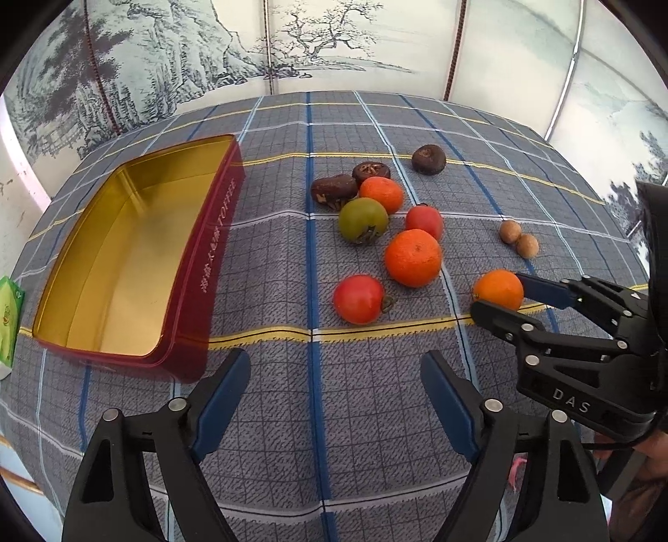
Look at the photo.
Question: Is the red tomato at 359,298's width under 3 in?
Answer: yes

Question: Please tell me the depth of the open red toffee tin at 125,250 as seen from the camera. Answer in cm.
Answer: 20 cm

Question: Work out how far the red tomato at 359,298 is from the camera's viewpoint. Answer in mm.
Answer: 149 mm

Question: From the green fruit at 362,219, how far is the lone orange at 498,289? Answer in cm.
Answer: 11 cm

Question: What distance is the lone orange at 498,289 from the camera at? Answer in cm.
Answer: 15 cm

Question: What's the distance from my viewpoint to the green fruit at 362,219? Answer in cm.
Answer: 18 cm

